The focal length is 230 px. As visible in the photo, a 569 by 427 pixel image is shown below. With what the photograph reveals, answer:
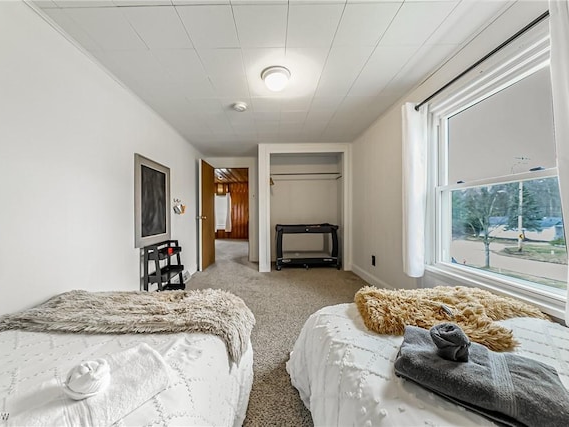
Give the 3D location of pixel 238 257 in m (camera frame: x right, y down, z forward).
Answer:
(-1.04, 0.97, 5.02)

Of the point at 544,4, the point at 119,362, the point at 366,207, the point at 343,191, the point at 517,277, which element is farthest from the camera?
the point at 343,191

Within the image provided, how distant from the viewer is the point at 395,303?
1091mm

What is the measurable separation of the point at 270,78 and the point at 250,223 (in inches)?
121

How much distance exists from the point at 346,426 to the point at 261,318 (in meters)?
1.55

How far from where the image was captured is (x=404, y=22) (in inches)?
56.3

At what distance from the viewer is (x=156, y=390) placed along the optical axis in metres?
0.60

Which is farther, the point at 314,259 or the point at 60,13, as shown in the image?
the point at 314,259

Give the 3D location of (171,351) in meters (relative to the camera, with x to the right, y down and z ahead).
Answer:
(-0.39, 0.47, 0.77)

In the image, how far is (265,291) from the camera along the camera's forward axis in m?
2.88

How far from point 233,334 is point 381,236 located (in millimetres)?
2382

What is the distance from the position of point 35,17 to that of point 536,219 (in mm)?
2973

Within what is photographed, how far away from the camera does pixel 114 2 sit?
119cm

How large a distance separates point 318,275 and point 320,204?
158cm

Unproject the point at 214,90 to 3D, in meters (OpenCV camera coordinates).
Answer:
(-0.66, -1.15, 2.11)

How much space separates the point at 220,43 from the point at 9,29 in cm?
105

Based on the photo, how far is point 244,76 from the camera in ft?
6.31

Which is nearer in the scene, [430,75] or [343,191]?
[430,75]

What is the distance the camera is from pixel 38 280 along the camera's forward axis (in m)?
1.17

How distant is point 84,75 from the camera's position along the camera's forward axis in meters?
1.52

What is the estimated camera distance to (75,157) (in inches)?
56.1

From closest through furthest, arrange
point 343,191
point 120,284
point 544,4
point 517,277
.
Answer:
point 544,4 → point 517,277 → point 120,284 → point 343,191

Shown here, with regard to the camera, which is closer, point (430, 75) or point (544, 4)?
point (544, 4)
